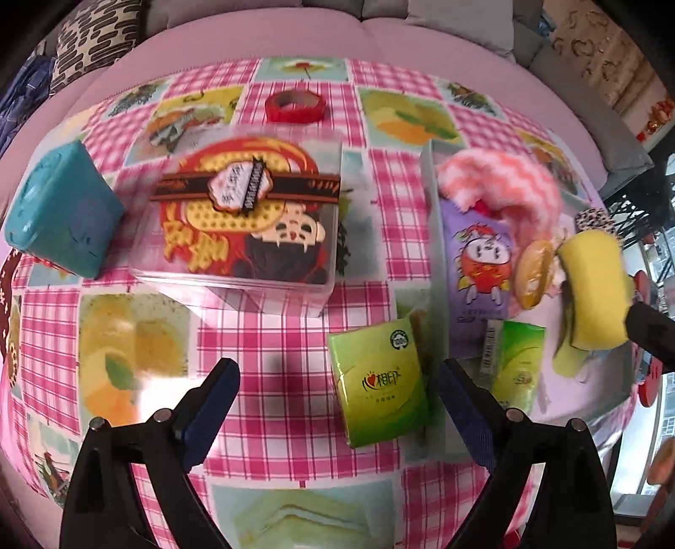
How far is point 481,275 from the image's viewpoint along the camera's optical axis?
0.487 ft

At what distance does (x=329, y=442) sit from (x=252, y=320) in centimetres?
8.8

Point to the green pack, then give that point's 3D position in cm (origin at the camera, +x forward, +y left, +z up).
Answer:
[382, 389], at (12.7, -2.4, -5.1)

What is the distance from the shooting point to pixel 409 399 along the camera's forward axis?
0.127 metres

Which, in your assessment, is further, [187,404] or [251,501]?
[251,501]

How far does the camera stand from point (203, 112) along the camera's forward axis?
20.2 centimetres

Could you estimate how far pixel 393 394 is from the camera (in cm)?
12.7

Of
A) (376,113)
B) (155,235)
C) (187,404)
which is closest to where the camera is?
(187,404)

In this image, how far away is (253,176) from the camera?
10.8 cm

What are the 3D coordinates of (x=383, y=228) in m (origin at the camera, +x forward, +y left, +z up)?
(0.182, -0.034, 0.045)

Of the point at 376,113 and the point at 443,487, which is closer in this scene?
the point at 443,487

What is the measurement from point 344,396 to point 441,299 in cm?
8.2

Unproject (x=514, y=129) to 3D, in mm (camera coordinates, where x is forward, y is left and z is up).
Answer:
(264, -268, 243)

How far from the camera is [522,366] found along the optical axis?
0.419 feet

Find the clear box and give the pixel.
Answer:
(249, 220)

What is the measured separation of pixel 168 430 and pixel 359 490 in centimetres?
12.4

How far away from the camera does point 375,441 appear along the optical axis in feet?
0.393

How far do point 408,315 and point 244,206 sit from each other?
0.119 meters

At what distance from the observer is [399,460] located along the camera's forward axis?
136mm
